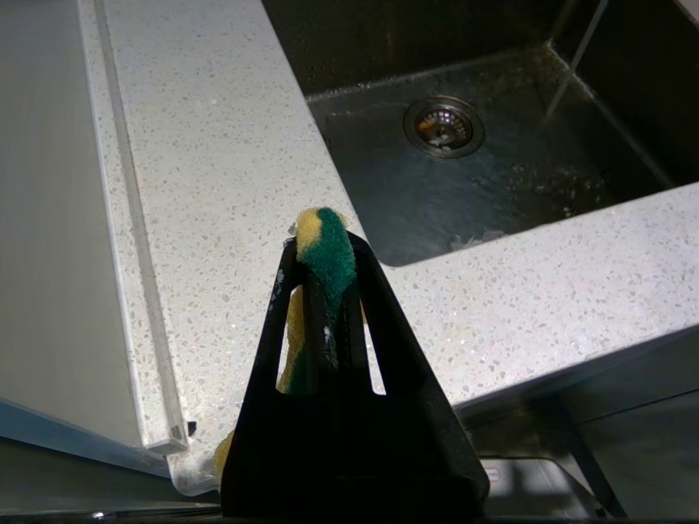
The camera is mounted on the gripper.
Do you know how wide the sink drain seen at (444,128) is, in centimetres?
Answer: 11.8
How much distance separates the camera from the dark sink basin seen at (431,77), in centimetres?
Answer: 73.3
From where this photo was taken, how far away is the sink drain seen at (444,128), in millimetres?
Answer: 699
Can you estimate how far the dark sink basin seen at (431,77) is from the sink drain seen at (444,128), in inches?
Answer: 3.8
